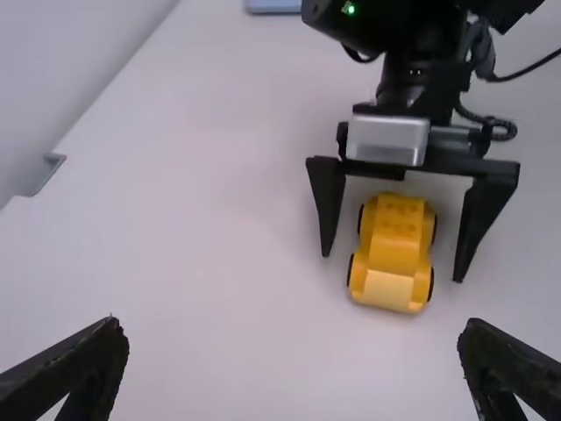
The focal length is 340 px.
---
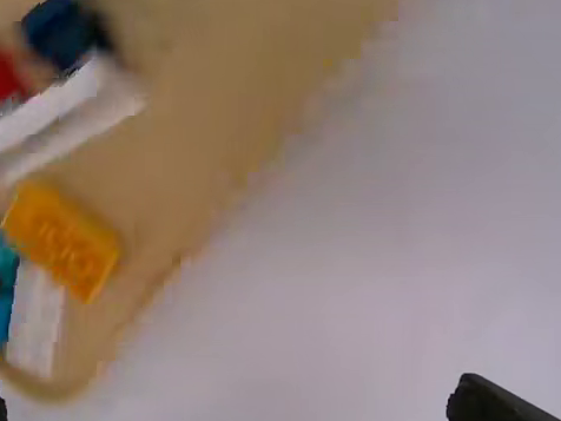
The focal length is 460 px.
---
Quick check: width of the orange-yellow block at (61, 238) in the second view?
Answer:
Approximately 1.6 in.
